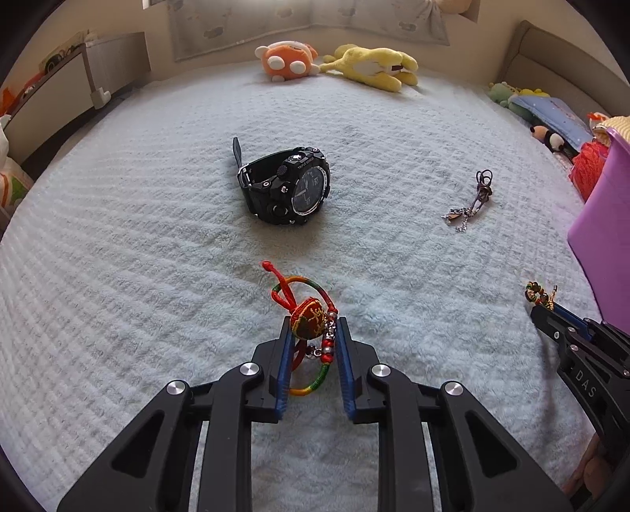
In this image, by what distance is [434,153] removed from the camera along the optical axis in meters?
0.256

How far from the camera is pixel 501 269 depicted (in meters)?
0.161

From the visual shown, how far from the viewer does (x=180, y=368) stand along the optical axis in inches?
4.51

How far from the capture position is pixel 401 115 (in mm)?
324

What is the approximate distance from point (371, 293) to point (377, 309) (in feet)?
0.036

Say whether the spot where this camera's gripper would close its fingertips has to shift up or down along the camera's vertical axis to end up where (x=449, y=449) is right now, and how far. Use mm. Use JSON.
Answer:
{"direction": "down", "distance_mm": 16}

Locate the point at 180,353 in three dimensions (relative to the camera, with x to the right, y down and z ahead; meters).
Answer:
(-0.079, 0.053, 0.120)

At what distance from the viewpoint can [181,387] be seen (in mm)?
61

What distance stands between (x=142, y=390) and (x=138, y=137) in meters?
0.387

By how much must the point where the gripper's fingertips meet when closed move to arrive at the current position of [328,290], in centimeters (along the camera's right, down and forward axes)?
(0.8, -1.9, 1.6)

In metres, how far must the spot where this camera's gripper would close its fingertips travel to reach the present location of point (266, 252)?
0.061

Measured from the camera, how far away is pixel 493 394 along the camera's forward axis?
0.105 meters

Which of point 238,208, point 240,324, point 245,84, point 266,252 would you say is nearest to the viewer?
point 240,324

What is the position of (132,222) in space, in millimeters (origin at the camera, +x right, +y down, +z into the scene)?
(-169, -38, 174)

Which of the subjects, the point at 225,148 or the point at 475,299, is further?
the point at 225,148

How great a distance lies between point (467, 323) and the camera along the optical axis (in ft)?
0.440

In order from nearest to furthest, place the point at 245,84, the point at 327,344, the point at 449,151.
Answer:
the point at 327,344 < the point at 449,151 < the point at 245,84

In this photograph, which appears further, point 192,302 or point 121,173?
point 121,173

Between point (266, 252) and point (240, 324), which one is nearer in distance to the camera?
point (240, 324)

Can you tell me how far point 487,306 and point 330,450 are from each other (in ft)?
0.464

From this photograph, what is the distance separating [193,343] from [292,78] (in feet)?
1.816

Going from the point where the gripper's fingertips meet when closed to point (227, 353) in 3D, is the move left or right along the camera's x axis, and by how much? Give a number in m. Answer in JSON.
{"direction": "left", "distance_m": 0.049}

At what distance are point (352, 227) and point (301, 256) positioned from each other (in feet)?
0.152

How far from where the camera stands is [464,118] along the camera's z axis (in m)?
0.384

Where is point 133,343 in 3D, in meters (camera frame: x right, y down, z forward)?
(-0.119, 0.052, 0.118)

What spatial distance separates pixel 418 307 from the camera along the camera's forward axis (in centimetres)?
14.1

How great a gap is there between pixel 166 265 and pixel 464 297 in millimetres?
214
